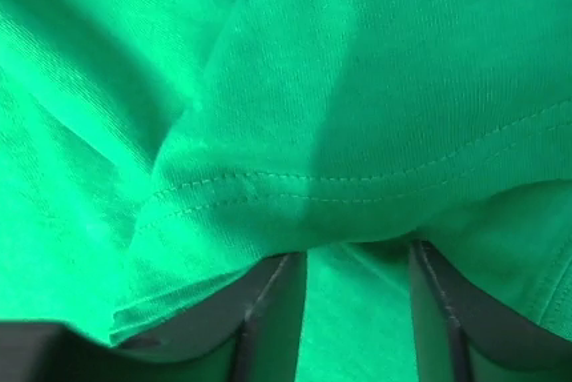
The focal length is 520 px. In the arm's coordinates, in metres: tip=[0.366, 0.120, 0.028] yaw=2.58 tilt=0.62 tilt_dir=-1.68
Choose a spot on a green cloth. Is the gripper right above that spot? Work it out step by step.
Green cloth: pixel (210, 72)
Spot straight below the gripper: (363, 240)
Error right in the picture: about -0.027 m
Error up in the picture: about 0.052 m
Picture right, in the arm's axes = (cos(yaw), sin(yaw)) = (cos(2.58), sin(2.58)) = (-0.846, 0.533)
Picture up, in the arm's axes = (-sin(yaw), cos(yaw)) = (-0.533, -0.846)
Move = error right * picture right + error up * picture up = -0.027 * (-0.846, 0.533) + 0.052 * (-0.533, -0.846) = (-0.005, -0.058) m
Goal = tip + move = (0.366, 0.120) + (-0.005, -0.058) = (0.361, 0.062) m
Length of the move = sqrt((-0.005)^2 + (-0.058)^2) = 0.058 m
Lined up (within 0.02 m)? 0.058 >= 0.02, so no
